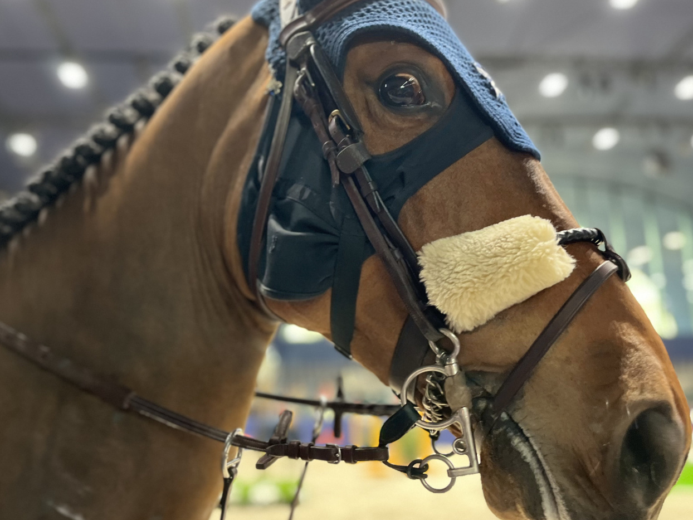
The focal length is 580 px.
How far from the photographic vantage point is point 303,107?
1009 millimetres

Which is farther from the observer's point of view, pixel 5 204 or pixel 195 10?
pixel 195 10

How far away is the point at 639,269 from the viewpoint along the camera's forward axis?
21.2 meters

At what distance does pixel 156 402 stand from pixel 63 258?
0.37m

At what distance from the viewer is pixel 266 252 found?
101 cm

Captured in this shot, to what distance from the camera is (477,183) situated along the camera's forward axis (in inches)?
36.3

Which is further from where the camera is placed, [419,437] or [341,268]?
[419,437]

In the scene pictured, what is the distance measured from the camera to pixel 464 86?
94 cm

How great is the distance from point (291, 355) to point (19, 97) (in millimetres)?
10524

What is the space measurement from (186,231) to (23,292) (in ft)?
1.24

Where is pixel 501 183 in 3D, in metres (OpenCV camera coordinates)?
(0.24, -0.12, 0.92)

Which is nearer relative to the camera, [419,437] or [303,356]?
[419,437]

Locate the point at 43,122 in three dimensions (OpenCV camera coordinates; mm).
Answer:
(-6141, -2787, 11479)

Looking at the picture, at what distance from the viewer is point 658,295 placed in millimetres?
20699

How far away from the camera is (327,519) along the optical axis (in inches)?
211

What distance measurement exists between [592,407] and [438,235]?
1.06 feet

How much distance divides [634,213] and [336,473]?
1654 centimetres

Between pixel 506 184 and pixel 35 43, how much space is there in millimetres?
10416

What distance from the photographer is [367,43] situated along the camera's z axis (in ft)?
3.28

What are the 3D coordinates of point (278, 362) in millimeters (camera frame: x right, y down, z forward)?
(-2045, 3082, 17525)

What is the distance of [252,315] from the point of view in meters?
1.18

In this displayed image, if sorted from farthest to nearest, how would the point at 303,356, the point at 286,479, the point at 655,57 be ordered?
the point at 303,356, the point at 655,57, the point at 286,479

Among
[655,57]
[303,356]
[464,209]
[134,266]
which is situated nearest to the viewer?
[464,209]
